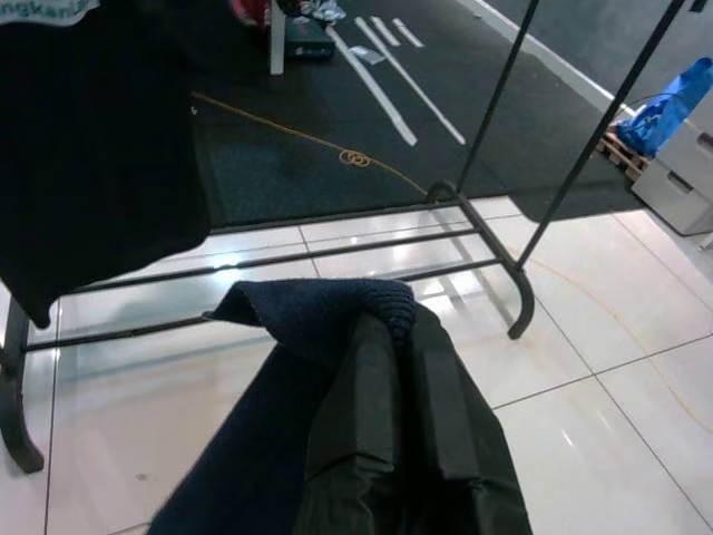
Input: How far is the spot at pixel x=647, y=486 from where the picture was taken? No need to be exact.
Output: about 88 centimeters
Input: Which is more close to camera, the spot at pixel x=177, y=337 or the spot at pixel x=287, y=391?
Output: the spot at pixel x=287, y=391
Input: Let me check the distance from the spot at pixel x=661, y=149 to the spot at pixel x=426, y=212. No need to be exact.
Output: about 94 centimeters
